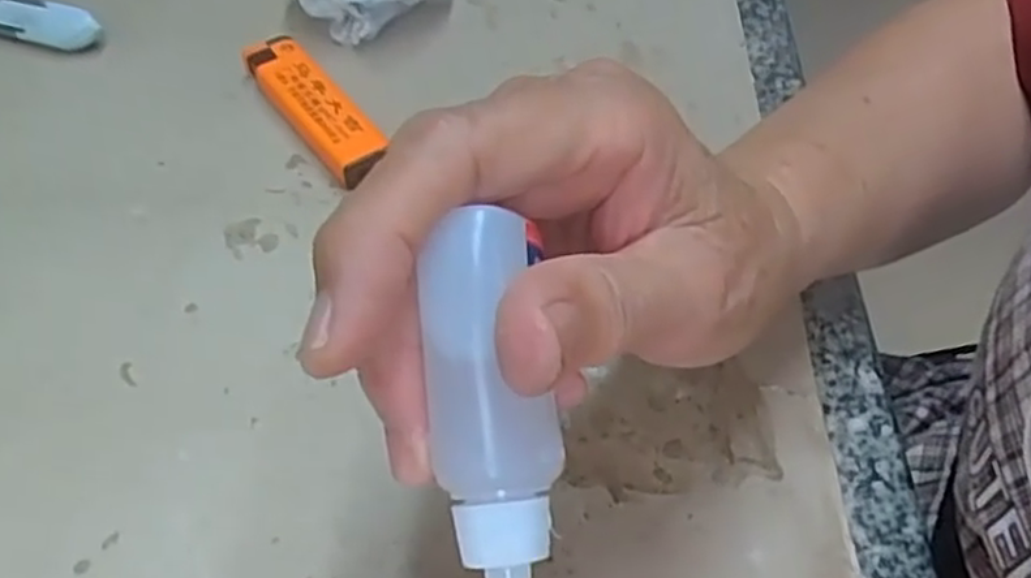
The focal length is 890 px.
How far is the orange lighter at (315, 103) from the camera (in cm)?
34.5
